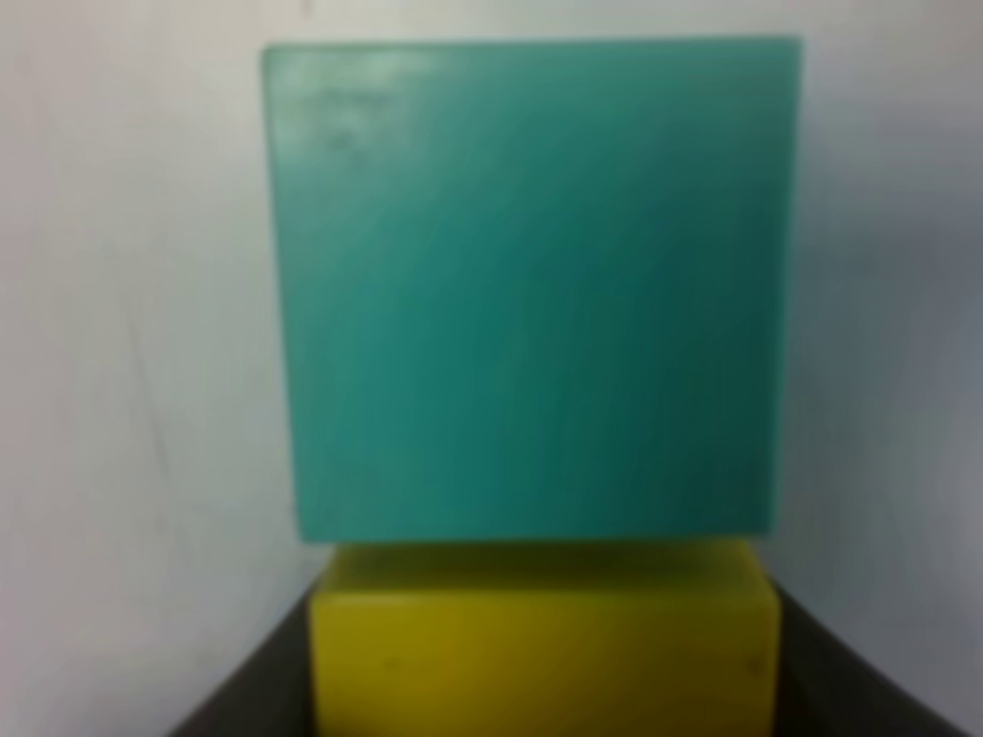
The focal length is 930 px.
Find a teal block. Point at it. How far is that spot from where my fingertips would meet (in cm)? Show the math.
Where the fingertips would meet: pixel (514, 602), depth: about 12.0 cm
Teal block: pixel (530, 234), depth: about 8.1 cm
Forward = object depth - fingertip depth = 8.1 - 12.0 = -3.9 cm
Right of the fingertips: about 0.1 cm
Down from the fingertips: about -4.2 cm
Total distance = sqrt(forward^2 + right^2 + down^2) = sqrt((-3.9)^2 + 0.1^2 + (-4.2)^2) = 5.7 cm
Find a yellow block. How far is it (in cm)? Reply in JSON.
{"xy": [612, 637], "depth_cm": 9.2}
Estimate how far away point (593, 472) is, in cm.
8.6
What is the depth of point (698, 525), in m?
0.088
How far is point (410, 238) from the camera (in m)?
0.081
